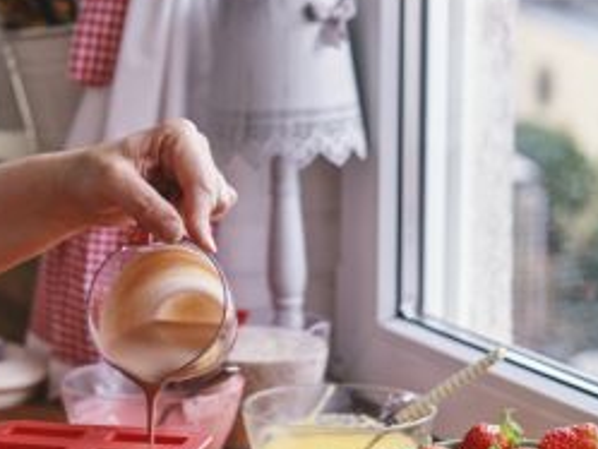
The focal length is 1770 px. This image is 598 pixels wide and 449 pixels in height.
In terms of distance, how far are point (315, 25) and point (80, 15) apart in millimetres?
324

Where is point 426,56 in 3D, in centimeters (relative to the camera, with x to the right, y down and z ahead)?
(13, -18, 188)

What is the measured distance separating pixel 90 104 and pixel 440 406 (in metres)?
0.54

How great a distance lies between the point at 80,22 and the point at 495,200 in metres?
0.51

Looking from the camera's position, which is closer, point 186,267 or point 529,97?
point 186,267

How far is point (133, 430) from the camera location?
4.60 ft

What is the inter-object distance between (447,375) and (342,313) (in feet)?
0.75

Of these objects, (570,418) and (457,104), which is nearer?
(570,418)

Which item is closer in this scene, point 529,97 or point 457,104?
point 457,104

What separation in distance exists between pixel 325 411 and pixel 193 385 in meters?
0.13

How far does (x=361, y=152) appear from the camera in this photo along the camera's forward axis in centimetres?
187

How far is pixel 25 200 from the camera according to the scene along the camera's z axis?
1462 mm

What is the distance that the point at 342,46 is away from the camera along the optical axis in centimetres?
183

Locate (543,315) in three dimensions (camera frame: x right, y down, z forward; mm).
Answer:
(2056, 767, 15109)

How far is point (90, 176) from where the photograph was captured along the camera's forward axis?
55.4 inches

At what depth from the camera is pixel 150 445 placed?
137cm

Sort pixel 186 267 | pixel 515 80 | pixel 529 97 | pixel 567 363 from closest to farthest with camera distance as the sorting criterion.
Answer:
pixel 186 267 → pixel 567 363 → pixel 515 80 → pixel 529 97

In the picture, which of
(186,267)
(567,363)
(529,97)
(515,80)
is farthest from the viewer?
(529,97)

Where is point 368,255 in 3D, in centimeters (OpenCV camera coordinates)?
(7, 3, 192)

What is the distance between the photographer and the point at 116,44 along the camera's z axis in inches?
77.6

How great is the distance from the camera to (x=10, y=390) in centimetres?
196

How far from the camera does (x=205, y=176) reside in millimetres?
1389

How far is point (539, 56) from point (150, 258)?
16629mm
